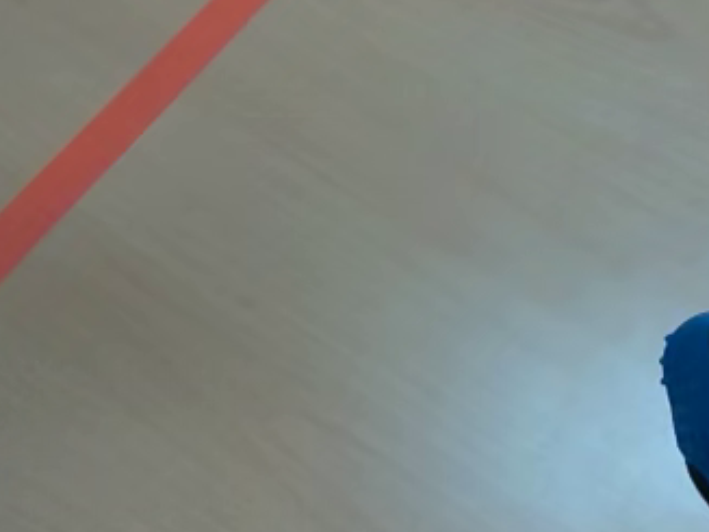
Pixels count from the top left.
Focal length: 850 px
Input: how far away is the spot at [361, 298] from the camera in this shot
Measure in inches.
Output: 12.3
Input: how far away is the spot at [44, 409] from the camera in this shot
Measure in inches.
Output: 11.5
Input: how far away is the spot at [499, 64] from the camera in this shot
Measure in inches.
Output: 14.4
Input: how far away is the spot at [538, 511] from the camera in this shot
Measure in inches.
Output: 11.0
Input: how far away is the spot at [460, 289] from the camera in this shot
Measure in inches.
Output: 12.4
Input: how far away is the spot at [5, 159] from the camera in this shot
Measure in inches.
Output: 13.3
